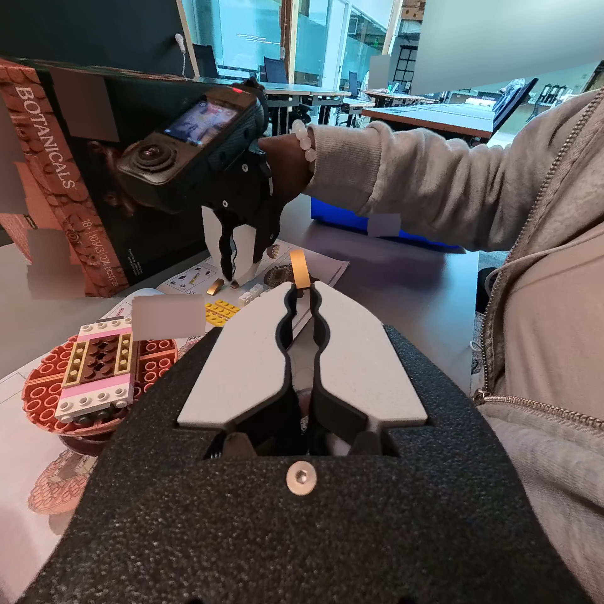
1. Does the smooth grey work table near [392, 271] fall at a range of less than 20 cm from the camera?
nope
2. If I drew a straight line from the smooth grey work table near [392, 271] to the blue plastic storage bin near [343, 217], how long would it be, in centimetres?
About 14.3 cm, straight-line.
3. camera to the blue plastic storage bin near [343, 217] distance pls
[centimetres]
I'd estimate 45.8 cm.
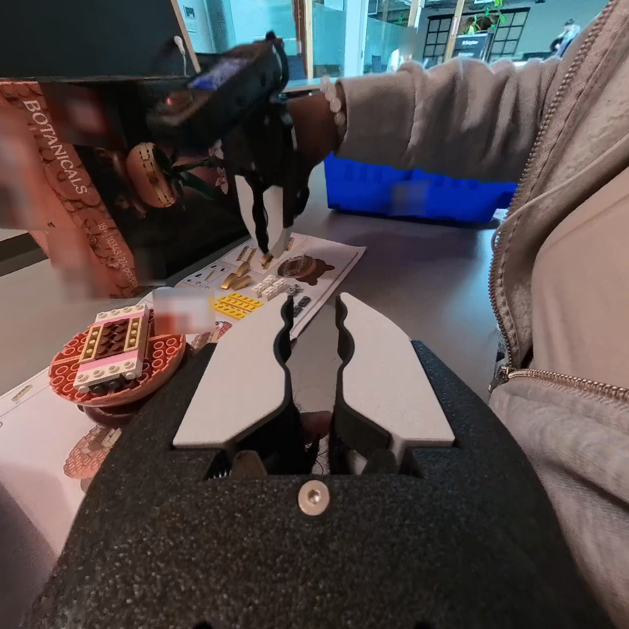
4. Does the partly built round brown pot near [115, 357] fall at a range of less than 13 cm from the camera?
nope
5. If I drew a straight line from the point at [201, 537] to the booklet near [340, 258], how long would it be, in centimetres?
About 34.7 cm, straight-line.
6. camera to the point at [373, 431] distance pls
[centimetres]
I'd estimate 6.6 cm.
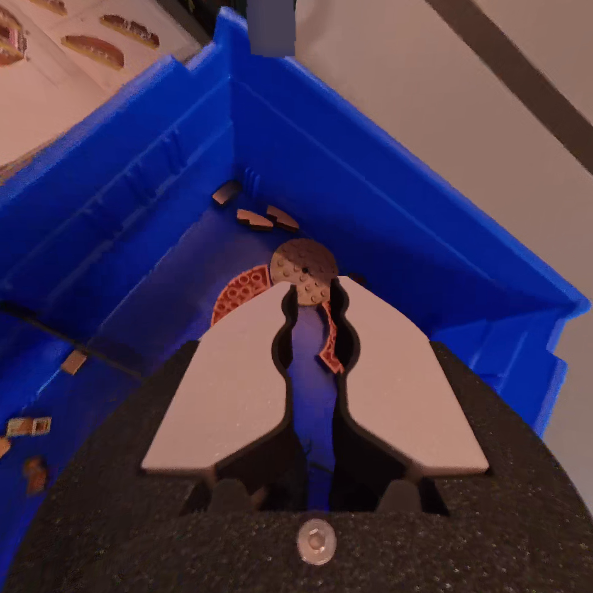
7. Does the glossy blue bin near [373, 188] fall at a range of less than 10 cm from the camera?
nope
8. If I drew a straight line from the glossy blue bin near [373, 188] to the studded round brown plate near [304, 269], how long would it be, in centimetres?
About 7.9 cm, straight-line.
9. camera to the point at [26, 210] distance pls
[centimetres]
I'd estimate 12.3 cm.
